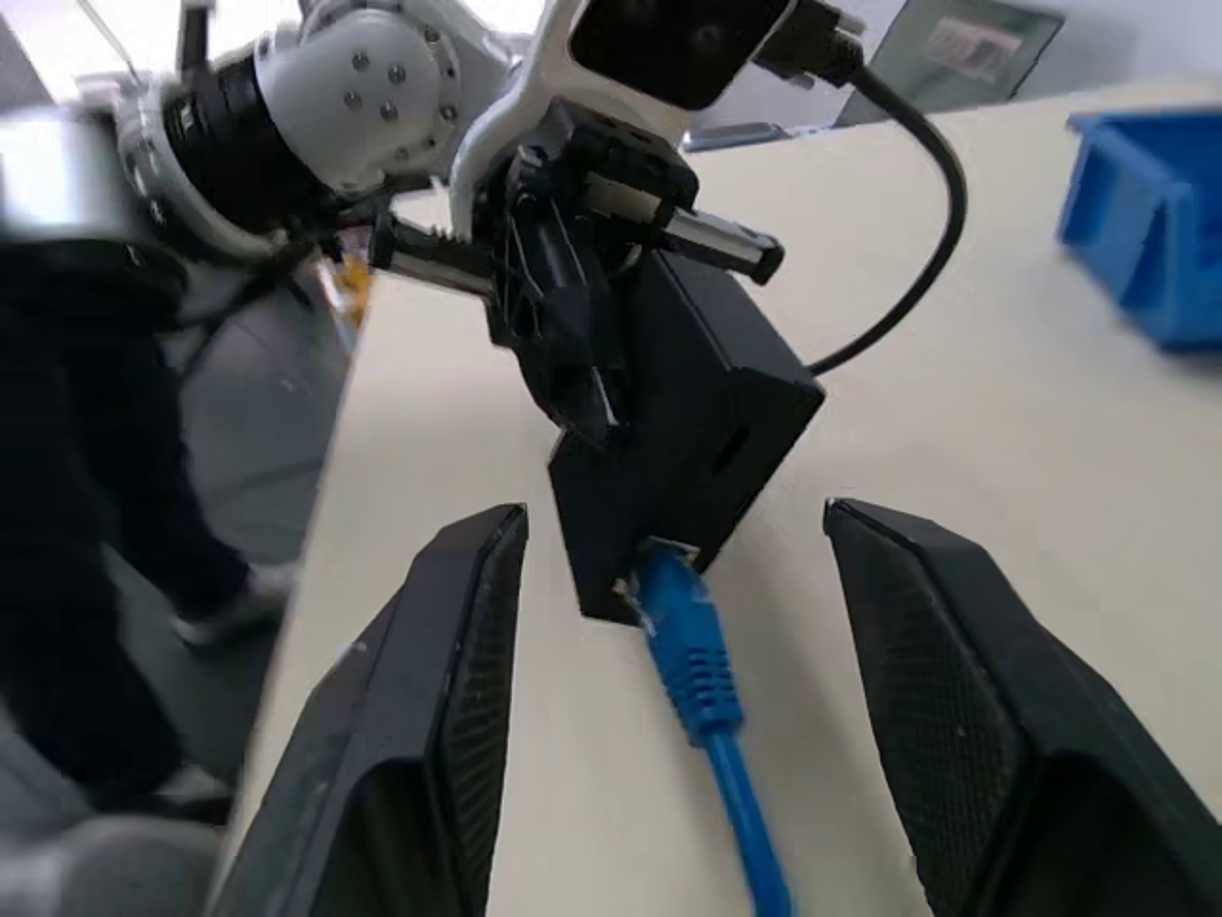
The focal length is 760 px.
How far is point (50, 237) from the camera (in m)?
0.24
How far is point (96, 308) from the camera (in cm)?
26.1
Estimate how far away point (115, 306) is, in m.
0.26
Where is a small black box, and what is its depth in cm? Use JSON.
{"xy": [728, 400], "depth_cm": 11.4}
